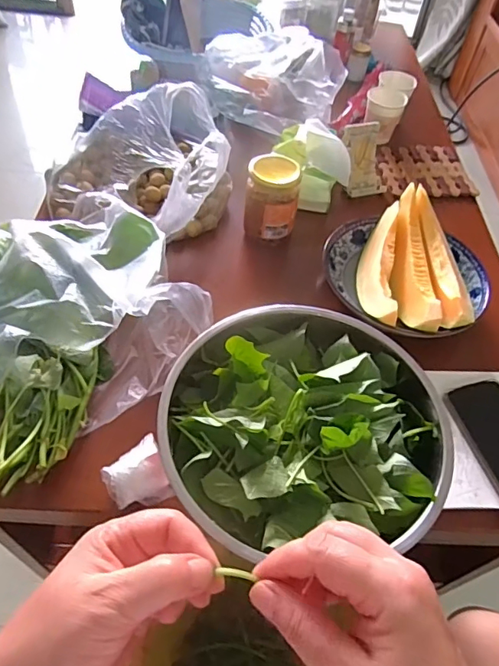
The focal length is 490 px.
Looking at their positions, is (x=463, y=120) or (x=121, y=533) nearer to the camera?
(x=121, y=533)

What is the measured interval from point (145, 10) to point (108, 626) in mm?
1059

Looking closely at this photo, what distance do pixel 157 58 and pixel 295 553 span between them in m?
0.954

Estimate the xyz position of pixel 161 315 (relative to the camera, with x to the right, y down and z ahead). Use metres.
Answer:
(-0.105, -0.022, 0.589)

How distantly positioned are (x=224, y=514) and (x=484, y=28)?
1.962 metres

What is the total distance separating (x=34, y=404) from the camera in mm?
513

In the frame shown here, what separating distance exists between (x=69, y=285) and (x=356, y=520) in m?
0.345

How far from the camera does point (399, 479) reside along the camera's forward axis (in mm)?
434

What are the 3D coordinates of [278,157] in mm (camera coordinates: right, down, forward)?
(39, -236, 661)

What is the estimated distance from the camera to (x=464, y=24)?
6.010 ft

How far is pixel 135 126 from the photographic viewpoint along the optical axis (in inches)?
28.18

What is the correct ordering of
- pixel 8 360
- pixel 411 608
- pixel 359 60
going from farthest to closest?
pixel 359 60 > pixel 8 360 > pixel 411 608

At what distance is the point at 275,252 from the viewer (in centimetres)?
76.9

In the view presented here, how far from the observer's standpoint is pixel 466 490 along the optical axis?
497 mm

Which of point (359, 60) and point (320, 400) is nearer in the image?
point (320, 400)

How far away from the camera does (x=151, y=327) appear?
586 millimetres

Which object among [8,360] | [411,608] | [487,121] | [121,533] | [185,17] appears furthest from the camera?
[487,121]

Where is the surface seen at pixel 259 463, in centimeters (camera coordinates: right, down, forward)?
(0.9, 11.7, 43.9)

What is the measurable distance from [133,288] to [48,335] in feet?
0.322

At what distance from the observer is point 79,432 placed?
51.2cm

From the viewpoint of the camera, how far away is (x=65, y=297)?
47.4 centimetres

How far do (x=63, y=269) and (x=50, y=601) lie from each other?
0.339 m

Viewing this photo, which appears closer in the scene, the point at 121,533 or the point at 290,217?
the point at 121,533
